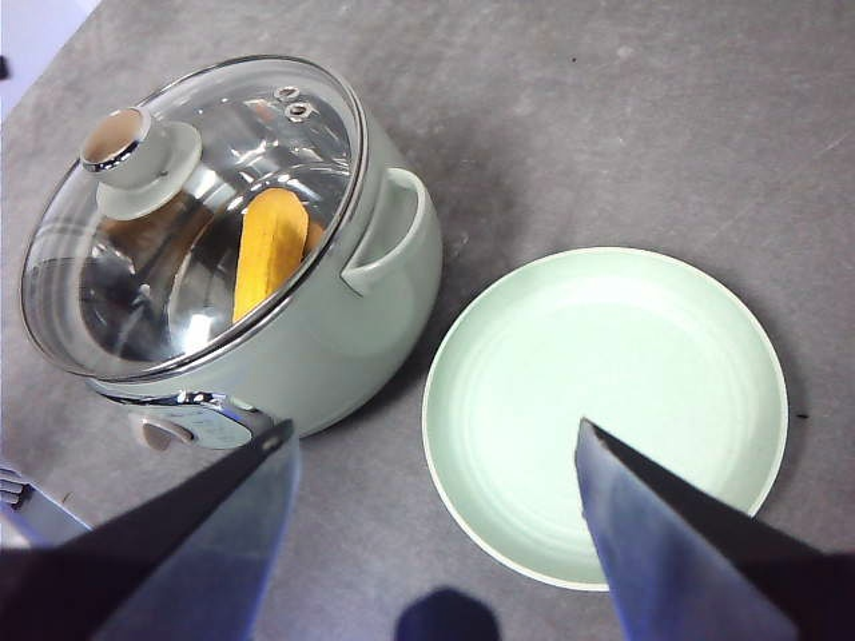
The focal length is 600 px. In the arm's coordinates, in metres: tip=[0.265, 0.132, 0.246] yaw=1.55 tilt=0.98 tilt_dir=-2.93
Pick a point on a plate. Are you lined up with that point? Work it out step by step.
Plate: at (601, 407)
Going straight down, the gripper lands at: (570, 588)
Offset right in the image ≈ 0.028 m
Offset up in the image ≈ 0.101 m
Image right, in the arm's axes = (cos(yaw), sin(yaw)) = (cos(1.55), sin(1.55)) = (0.021, 1.000)
Image up, in the arm's axes = (-sin(yaw), cos(yaw)) = (-1.000, 0.021)
Move = offset right · image right + offset up · image up = 0.028 · (0.021, 1.000) + 0.101 · (-1.000, 0.021) = (-0.100, 0.030) m
Target = tip + move = (0.265, 0.132) + (-0.100, 0.030) = (0.165, 0.162) m
Length of the move = √((-0.100)² + 0.030²) = 0.104 m
Lined up (within 0.02 m)? 0.104 ≥ 0.02, so no
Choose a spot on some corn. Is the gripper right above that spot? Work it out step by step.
Corn: at (269, 246)
Going straight down, the gripper lands at: (570, 588)
Offset right in the image ≈ -0.170 m
Offset up in the image ≈ 0.211 m
Image right, in the arm's axes = (cos(yaw), sin(yaw)) = (cos(1.55), sin(1.55)) = (0.021, 1.000)
Image up, in the arm's axes = (-sin(yaw), cos(yaw)) = (-1.000, 0.021)
Move = offset right · image right + offset up · image up = -0.170 · (0.021, 1.000) + 0.211 · (-1.000, 0.021) = (-0.215, -0.166) m
Target = tip + move = (0.265, 0.132) + (-0.215, -0.166) = (0.050, -0.034) m
Length of the move = √((-0.215)² + (-0.166)²) = 0.272 m
Lined up (within 0.02 m)? 0.272 ≥ 0.02, so no
